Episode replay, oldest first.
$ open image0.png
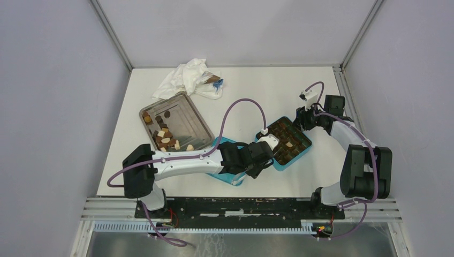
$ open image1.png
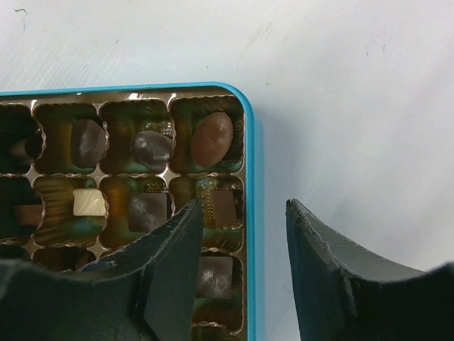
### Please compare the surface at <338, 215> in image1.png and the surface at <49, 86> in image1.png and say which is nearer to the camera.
the surface at <338, 215> in image1.png

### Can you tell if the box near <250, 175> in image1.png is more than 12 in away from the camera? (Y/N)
N

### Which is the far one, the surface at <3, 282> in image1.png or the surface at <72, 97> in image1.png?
the surface at <72, 97> in image1.png

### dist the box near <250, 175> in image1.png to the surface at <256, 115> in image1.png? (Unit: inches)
2.7 in

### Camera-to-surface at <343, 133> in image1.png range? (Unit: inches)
8.3 in

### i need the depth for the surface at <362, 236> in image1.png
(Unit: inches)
8.2 in

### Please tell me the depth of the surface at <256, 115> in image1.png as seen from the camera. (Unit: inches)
8.7 in

